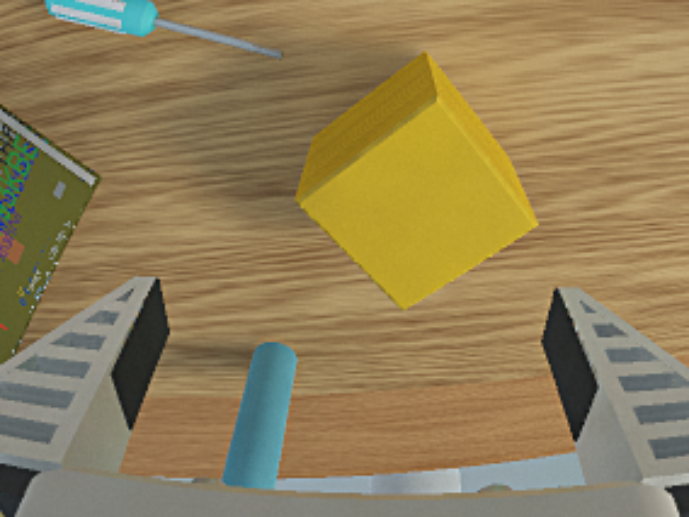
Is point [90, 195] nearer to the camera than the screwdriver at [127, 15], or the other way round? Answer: the screwdriver at [127, 15]
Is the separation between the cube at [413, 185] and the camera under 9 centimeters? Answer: no
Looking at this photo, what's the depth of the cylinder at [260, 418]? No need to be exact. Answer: 22 centimeters
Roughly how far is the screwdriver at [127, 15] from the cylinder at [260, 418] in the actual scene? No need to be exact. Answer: 15 centimeters
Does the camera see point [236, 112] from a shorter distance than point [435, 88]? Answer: no
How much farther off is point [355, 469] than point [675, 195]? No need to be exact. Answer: 10 centimeters
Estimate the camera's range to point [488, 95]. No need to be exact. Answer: 19 centimeters
